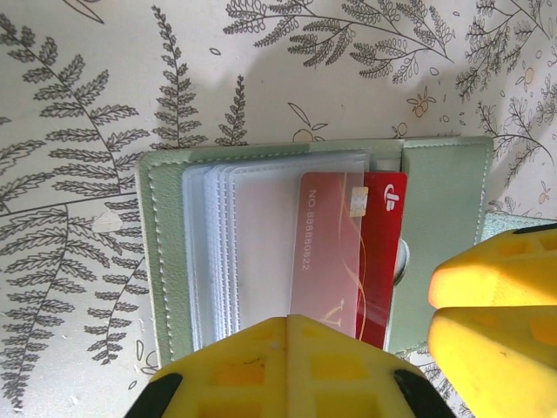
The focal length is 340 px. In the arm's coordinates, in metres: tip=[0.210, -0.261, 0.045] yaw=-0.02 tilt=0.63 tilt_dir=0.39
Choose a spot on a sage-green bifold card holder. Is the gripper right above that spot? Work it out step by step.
Sage-green bifold card holder: pixel (447, 169)
Spot straight below the gripper: (257, 308)
Gap right in the picture ≈ 0.107 m
Gap up in the picture ≈ 0.036 m
Picture right, in the arm's axes = (cos(yaw), sin(yaw)) = (cos(-0.02), sin(-0.02)) = (1.000, -0.020)
Picture up, in the arm's axes = (-sin(yaw), cos(yaw)) = (0.020, 1.000)
Move = gap right × picture right + gap up × picture up = 0.107 × (1.000, -0.020) + 0.036 × (0.020, 1.000) = (0.108, 0.034) m
Target = tip + move = (0.210, -0.261) + (0.108, 0.034) = (0.318, -0.227) m
Distance to move = √(0.108² + 0.034²) = 0.113 m
Lined up (within 0.02 m)? 0.113 ≥ 0.02, so no
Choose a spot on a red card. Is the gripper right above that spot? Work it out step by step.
Red card: pixel (381, 222)
Spot straight below the gripper: (257, 308)
Gap right in the picture ≈ 0.055 m
Gap up in the picture ≈ 0.019 m
Picture right, in the arm's axes = (cos(yaw), sin(yaw)) = (cos(-0.02), sin(-0.02)) = (1.000, -0.020)
Picture up, in the arm's axes = (-sin(yaw), cos(yaw)) = (0.020, 1.000)
Move = gap right × picture right + gap up × picture up = 0.055 × (1.000, -0.020) + 0.019 × (0.020, 1.000) = (0.055, 0.018) m
Target = tip + move = (0.210, -0.261) + (0.055, 0.018) = (0.265, -0.243) m
Distance to move = √(0.055² + 0.018²) = 0.058 m
Lined up (within 0.02 m)? 0.058 ≥ 0.02, so no
